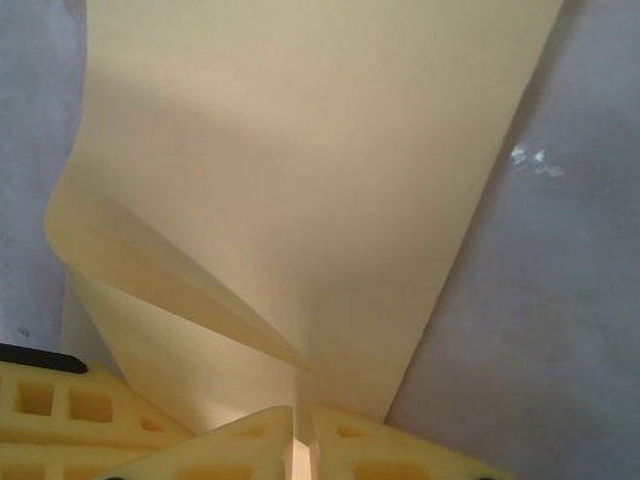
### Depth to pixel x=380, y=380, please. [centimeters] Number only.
8.4

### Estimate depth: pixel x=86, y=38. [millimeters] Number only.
108

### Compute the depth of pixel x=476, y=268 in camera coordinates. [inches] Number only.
2.9

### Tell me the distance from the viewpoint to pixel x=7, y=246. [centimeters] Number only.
14.5

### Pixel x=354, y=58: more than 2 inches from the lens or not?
yes

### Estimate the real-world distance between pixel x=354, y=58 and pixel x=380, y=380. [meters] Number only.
0.054

